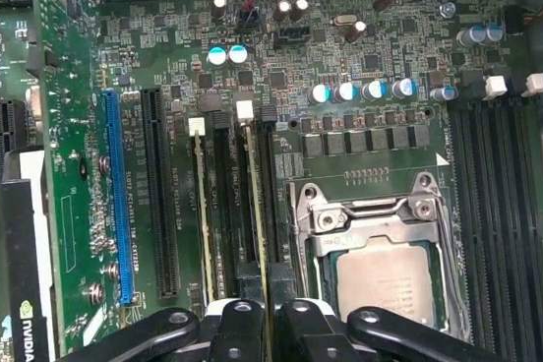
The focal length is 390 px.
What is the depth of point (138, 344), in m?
0.086
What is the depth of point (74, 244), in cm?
11.5
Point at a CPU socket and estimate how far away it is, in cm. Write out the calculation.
Position in the image: (384, 274)
Edges: (299, 269), (453, 255)
Apparent size = sqrt((453 - 299)^2 + (269 - 255)^2) = 155 px
Actual size: about 7.4 cm
Distance = focal length * actual size / apparent size = 390 * 7.4 / 155 = 18.6 cm
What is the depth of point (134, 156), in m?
0.175
